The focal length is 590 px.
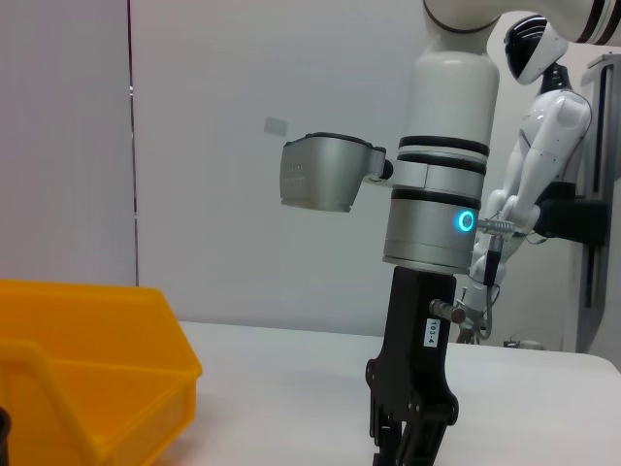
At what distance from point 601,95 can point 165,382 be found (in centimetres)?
177.7

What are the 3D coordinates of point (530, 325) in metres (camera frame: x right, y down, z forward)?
(0.905, 0.362, 2.388)

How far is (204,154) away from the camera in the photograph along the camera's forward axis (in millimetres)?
783

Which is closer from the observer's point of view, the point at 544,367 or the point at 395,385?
the point at 395,385

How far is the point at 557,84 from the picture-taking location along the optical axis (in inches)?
73.67

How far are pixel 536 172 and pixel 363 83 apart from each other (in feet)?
3.940

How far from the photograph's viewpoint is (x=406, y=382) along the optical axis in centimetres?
37.5

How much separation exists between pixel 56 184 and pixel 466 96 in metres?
0.470

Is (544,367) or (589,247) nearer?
(544,367)

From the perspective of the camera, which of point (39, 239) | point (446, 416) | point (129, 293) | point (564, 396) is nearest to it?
point (446, 416)

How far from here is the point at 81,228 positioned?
2.304 feet

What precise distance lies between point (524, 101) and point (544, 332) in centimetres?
92.1

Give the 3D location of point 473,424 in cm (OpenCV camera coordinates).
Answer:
(14.3, 16.0, 50.2)

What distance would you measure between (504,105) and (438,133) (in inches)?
85.75

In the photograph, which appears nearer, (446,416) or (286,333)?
(446,416)

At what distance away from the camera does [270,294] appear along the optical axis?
789 millimetres

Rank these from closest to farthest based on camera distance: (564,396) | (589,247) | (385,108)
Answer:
(564,396)
(385,108)
(589,247)

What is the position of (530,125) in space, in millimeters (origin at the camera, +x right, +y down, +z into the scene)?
(709, -345, 1870)

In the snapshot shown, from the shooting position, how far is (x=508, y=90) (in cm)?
236.9

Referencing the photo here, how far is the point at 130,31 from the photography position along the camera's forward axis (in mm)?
777

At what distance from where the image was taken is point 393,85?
725 mm

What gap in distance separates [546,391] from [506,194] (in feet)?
5.223

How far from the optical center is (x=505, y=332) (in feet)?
7.922
